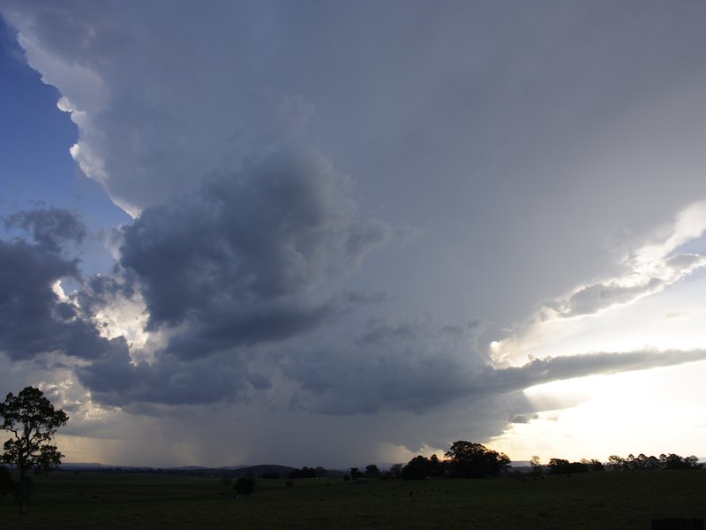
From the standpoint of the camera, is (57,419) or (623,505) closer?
(623,505)

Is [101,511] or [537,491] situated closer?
[101,511]

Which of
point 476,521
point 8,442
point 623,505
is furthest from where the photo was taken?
point 8,442

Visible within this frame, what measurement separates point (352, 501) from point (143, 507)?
26016 mm

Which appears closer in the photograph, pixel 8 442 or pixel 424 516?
pixel 424 516

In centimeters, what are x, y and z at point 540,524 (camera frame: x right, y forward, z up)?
(1187, 3081, -1628)

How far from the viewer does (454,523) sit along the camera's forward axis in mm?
33221

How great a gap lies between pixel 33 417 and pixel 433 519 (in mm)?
44084

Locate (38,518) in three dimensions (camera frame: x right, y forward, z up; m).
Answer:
(-26.78, 43.17, -21.56)

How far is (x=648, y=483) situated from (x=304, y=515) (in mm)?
52112

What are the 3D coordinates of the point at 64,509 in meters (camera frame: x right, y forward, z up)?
(-35.20, 61.84, -29.76)

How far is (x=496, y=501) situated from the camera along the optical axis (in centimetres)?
5409

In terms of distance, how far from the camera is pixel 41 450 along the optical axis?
179 ft

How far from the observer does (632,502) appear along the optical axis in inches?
1690

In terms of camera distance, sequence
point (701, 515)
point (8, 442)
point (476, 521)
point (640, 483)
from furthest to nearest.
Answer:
point (640, 483)
point (8, 442)
point (476, 521)
point (701, 515)

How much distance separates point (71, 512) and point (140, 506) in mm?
13387

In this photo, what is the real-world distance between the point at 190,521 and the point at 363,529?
53.2ft

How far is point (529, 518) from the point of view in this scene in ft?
113

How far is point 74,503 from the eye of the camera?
244 feet

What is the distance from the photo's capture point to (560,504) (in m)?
44.5

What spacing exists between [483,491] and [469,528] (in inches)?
2163

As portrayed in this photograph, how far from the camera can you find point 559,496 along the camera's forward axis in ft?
184

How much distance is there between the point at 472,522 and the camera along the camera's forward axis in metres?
33.1
